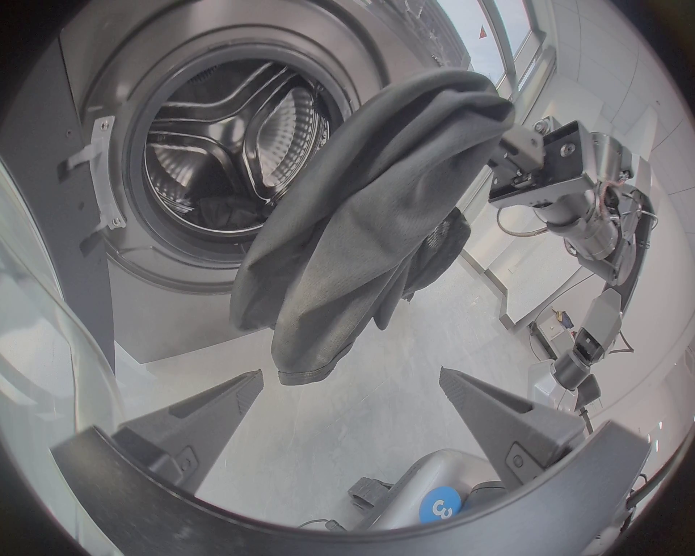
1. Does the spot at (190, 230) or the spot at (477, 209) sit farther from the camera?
The spot at (477, 209).
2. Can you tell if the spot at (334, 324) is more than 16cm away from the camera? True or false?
False.
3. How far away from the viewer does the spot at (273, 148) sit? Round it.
44cm.
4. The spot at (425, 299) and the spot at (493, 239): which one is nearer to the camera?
The spot at (425, 299).
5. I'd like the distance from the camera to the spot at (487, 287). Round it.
192cm.
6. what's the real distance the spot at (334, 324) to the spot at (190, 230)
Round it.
31cm.
